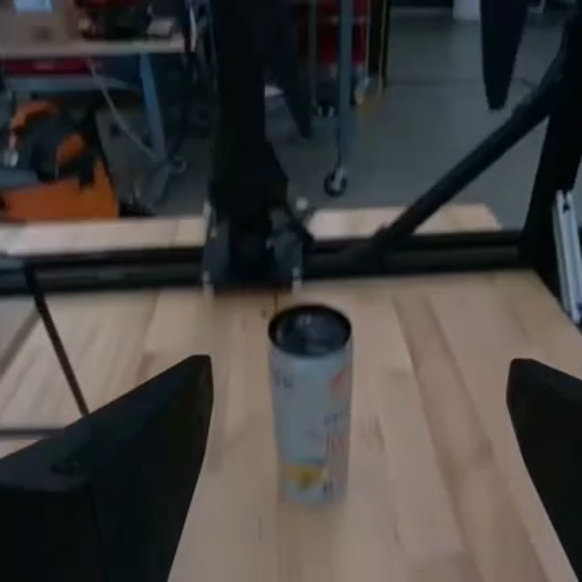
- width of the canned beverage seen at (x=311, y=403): 0.052m
